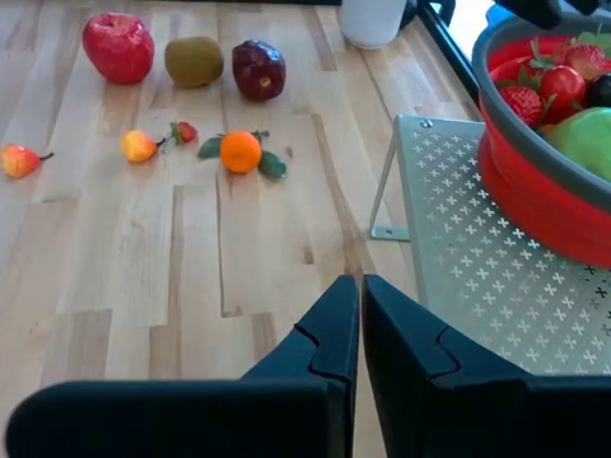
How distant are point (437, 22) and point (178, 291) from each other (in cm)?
60.1

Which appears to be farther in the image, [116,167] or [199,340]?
[116,167]

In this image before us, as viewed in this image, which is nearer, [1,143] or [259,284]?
[259,284]

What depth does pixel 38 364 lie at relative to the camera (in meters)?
0.32

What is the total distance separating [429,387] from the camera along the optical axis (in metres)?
0.06

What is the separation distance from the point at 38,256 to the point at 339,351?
1.279 ft

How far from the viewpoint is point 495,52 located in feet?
0.82

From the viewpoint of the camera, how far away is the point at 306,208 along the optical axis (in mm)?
430

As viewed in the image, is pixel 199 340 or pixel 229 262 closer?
pixel 199 340

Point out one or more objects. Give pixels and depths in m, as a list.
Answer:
- rack [522, 317]: 0.216 m

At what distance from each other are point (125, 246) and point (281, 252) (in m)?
0.14

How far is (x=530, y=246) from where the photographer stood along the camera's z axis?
24.5cm

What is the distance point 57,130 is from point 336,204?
32.0cm

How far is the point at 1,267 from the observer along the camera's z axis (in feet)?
1.20

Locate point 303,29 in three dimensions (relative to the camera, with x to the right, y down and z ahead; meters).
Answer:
(-0.002, -0.315, 0.653)

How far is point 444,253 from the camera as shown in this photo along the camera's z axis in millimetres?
240

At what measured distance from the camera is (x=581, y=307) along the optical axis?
22.0cm

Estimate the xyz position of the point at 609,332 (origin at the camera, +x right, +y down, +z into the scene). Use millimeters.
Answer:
(162, 55, 211)
